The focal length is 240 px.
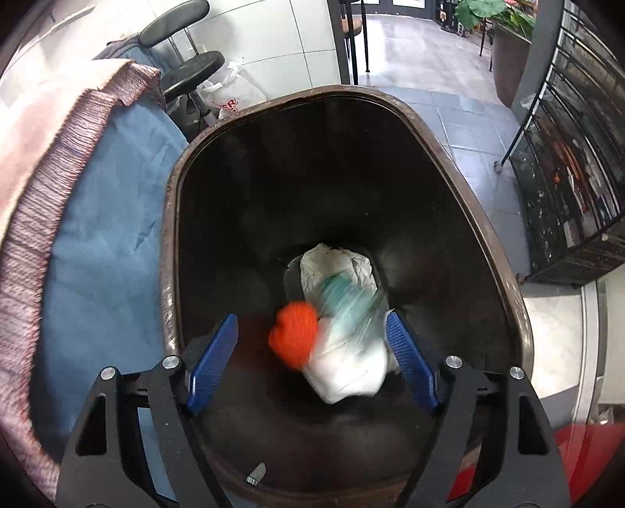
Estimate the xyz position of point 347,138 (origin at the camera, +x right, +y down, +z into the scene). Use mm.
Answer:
(34, -116, 224)

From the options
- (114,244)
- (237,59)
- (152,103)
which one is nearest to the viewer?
(114,244)

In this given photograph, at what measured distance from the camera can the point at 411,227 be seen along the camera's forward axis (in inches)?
8.88

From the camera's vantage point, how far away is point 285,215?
0.336 meters

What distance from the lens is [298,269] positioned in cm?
44.3

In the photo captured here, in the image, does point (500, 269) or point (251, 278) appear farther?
point (251, 278)

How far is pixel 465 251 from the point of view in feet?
0.450

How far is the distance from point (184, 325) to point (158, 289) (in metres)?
0.053

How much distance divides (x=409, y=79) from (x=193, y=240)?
1.738 m

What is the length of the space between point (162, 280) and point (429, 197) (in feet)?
0.660

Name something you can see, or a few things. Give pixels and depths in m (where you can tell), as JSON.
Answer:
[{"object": "black stool", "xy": [191, 74], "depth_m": 0.519}, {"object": "white plastic bag", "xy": [234, 98], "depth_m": 0.806}, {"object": "blue sheet", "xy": [106, 254]}, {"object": "crumpled white paper", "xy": [336, 264], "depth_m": 0.411}, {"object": "orange cap", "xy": [295, 338]}, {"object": "dark brown trash bin", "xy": [504, 274], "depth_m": 0.106}]

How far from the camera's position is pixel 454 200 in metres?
0.133

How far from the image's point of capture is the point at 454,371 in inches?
2.59

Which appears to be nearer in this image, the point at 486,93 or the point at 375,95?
the point at 375,95

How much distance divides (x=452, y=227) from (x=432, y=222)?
0.095ft

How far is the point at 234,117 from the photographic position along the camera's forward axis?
0.184 m

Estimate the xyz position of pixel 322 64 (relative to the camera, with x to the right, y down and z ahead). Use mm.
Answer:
(37, -816, 807)

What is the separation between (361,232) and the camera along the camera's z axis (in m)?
0.402
